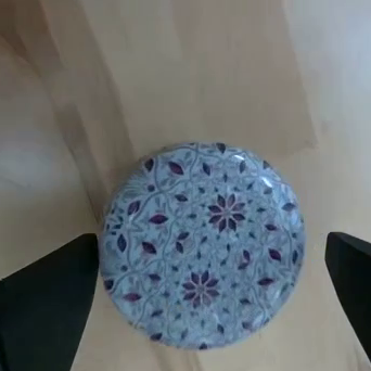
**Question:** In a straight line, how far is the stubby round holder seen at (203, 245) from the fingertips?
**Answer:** 10 mm.

